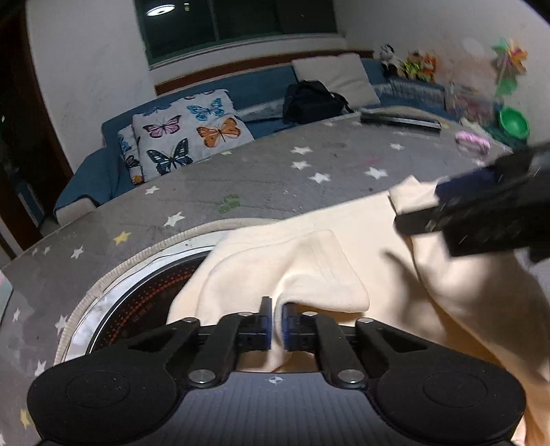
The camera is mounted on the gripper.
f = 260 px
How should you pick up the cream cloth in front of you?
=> Pinch a raised fold gently between your fingers and lift slowly so that it doesn't snag or drag other things along.
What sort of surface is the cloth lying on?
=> A grey tabletop patterned with stars
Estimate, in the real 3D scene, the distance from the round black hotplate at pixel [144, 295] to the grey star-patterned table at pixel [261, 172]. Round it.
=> About 21 centimeters.
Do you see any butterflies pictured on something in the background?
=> Yes, there are butterflies printed on a white cushion.
